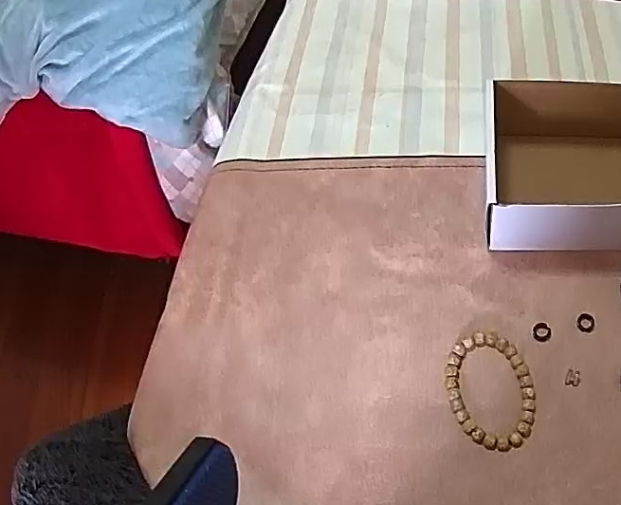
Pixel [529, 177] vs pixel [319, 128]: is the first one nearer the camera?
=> Yes
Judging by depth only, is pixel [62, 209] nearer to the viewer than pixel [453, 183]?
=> No
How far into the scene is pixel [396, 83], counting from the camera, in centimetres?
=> ~54.7 cm
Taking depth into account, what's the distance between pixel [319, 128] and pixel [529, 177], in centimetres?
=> ~19.9 cm
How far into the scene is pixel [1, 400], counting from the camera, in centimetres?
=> ~101.6 cm
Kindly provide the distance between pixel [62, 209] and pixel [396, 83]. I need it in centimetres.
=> ~52.4 cm
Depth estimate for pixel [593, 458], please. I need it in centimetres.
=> ~35.2 cm
